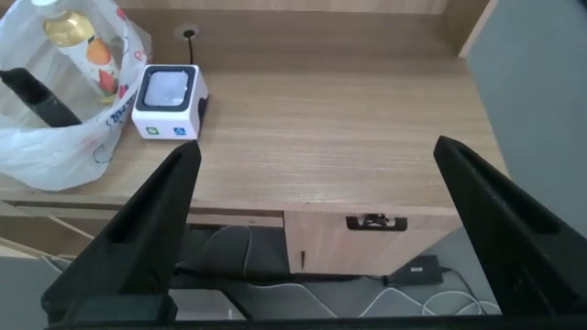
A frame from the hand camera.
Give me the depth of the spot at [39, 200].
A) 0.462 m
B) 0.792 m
A)
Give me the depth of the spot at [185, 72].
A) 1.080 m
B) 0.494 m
B)
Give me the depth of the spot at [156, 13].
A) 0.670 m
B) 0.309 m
A)
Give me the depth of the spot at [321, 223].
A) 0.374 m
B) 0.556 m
B)
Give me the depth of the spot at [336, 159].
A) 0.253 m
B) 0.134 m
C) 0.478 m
C)
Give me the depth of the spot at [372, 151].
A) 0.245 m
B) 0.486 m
B)
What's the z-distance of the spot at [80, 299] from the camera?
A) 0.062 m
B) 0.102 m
A)
